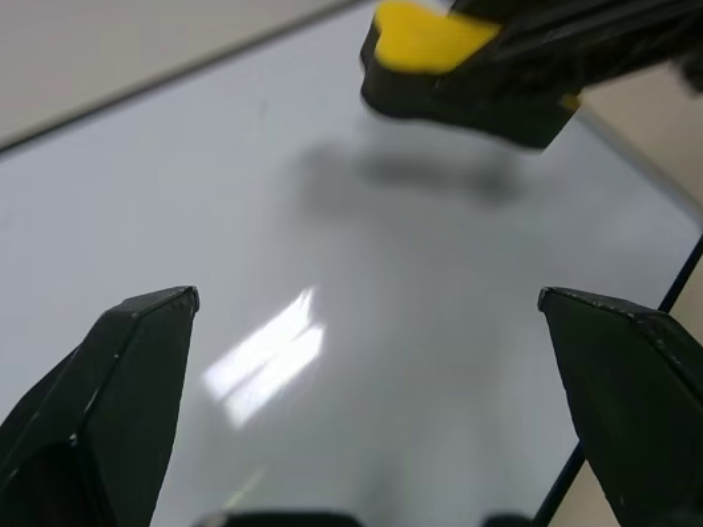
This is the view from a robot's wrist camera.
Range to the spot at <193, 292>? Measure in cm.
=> Maybe 10.4 centimetres.
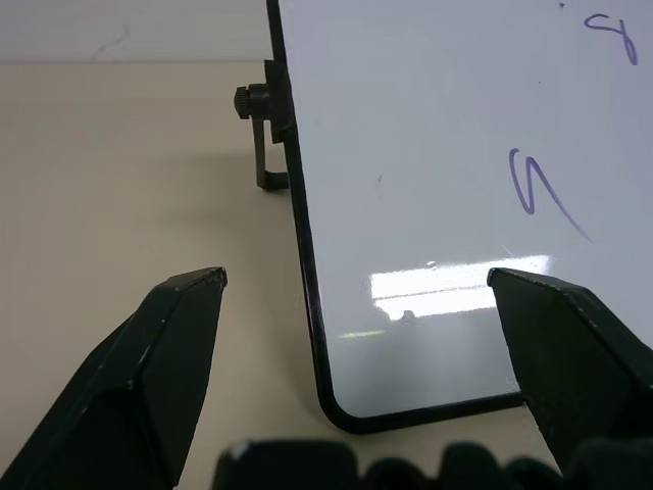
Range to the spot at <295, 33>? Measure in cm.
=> Maybe 17.1 centimetres.
